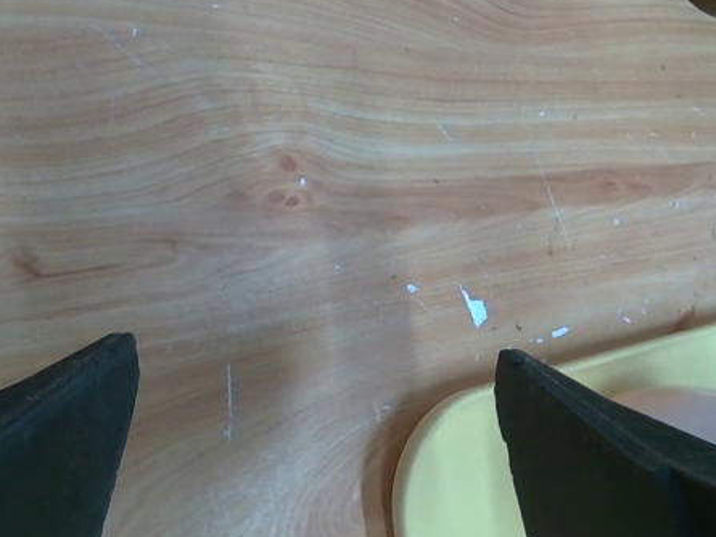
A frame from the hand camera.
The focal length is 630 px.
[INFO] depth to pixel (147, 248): 16.8 cm
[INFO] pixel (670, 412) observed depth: 22.4 cm
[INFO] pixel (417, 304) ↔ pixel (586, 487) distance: 11.5 cm
